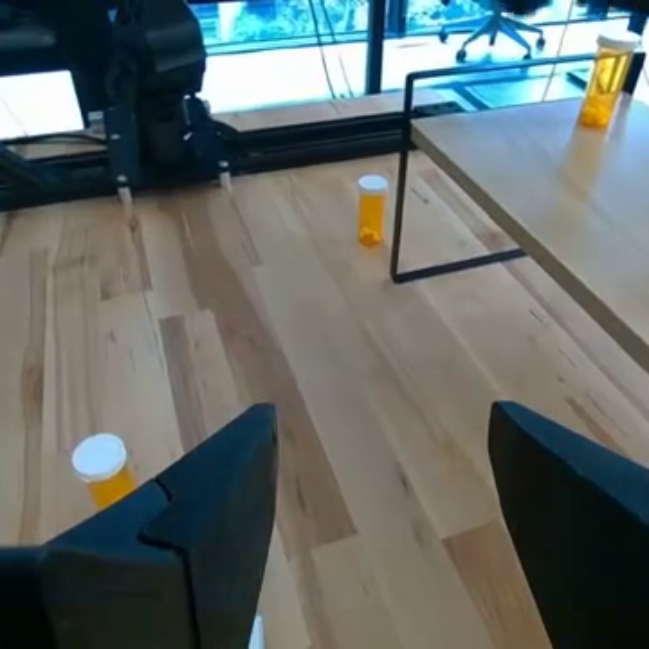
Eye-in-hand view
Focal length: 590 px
For alignment with the white cap located at column 100, row 453, is a left correction of the hand required? Return a boolean.
True
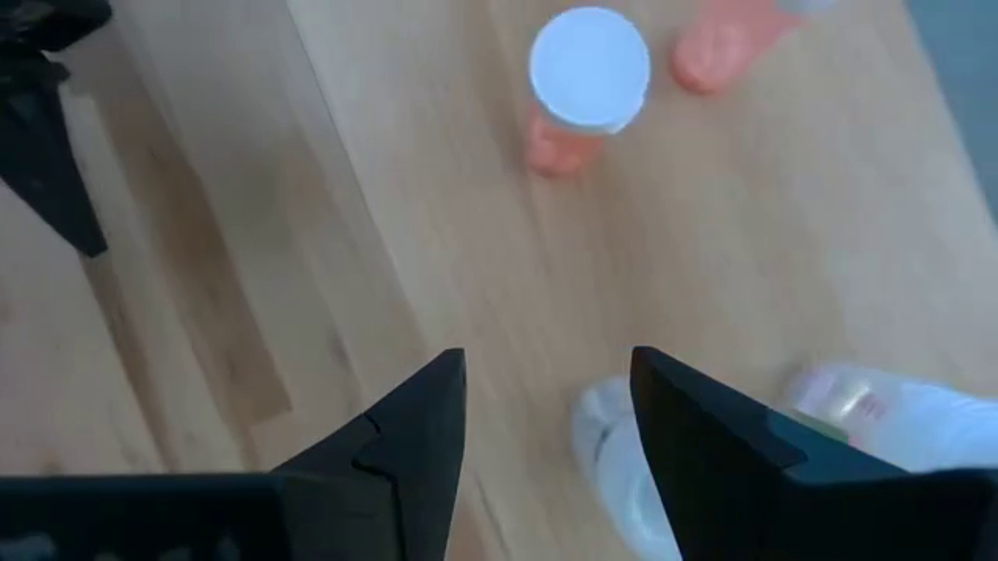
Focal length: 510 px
For alignment with the pink bottle located at column 739, row 25, is a left correction of the hand required? Return a boolean.
False
